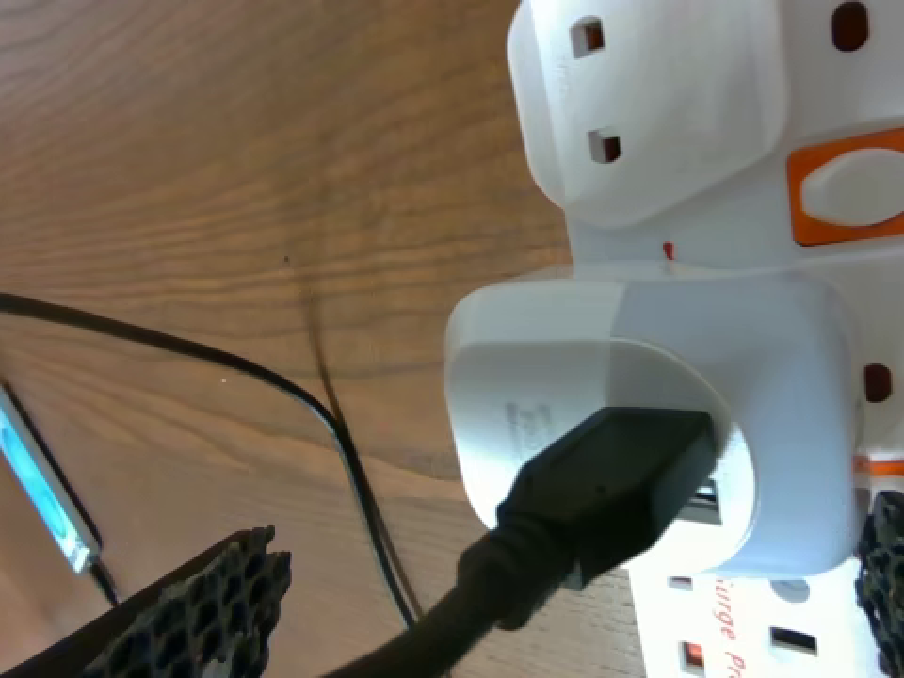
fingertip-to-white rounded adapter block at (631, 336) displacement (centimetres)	right by 1, then up by 4, then forward by 0
